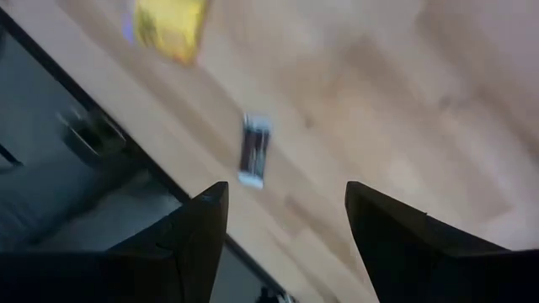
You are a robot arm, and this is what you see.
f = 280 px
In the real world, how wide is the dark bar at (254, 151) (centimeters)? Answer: 2.9 centimeters
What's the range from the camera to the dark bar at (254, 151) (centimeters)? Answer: 30.2 centimeters
